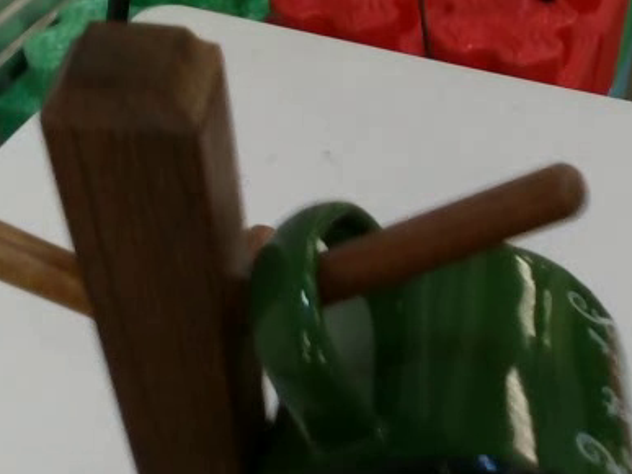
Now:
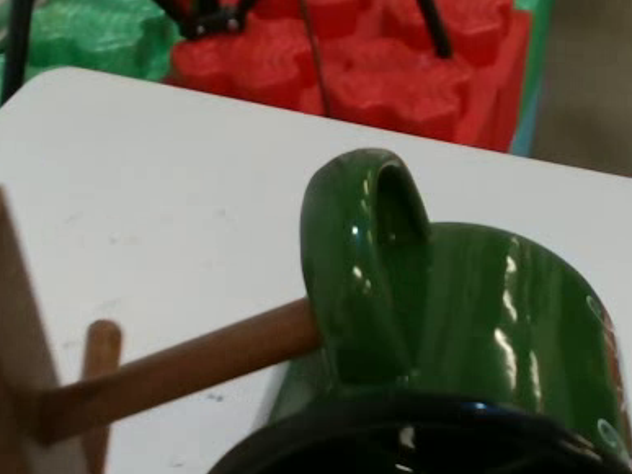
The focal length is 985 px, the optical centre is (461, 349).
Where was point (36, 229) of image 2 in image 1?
hidden
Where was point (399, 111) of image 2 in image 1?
[501, 55]
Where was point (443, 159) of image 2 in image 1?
[544, 103]
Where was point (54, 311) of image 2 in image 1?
hidden
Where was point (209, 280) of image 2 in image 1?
hidden
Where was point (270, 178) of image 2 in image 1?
[374, 119]
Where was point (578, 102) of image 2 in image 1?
out of view
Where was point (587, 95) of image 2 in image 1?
out of view
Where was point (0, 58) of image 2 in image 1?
out of view
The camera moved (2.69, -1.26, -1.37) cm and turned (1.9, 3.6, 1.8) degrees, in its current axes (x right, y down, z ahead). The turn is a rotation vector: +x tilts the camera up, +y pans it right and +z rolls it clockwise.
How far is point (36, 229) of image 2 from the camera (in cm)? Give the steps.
In image 1: hidden, so can't triangulate
Depth ~ 64.0 cm
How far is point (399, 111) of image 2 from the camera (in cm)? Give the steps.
In image 1: (501, 55)
Lens distortion: small
With the camera's turn undone = (501, 55) rotated by (-1.9, -3.6, -1.8) degrees = (430, 90)
Shift in x = 430 - 399 = 31 px
Pixels from centre = 430 - 461 = -31 px
Depth = (focal length * move right - pixels from centre * move ahead) / shift = (985 * 2.69 - (-31) * (-1.37)) / 31 = (2649.65 - 42.47) / 31 = 2607.18 / 31 = 84.1 cm
